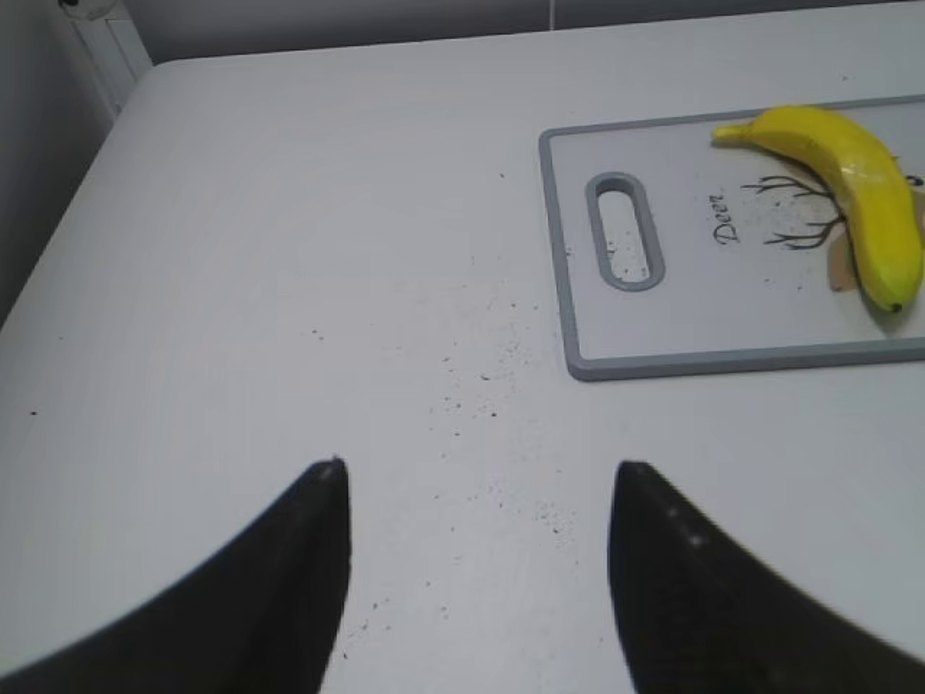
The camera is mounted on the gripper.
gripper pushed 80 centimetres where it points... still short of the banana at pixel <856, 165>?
No

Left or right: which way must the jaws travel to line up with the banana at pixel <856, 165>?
Right

